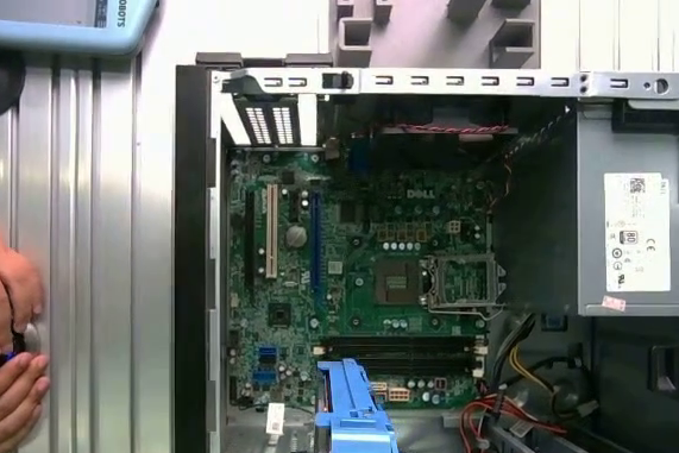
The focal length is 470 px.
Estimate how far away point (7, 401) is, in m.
0.427
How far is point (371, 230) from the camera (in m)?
0.447
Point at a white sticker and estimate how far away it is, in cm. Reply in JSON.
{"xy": [636, 199], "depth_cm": 30.4}
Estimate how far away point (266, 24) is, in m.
0.457
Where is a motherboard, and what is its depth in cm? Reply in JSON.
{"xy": [359, 264], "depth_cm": 44.8}
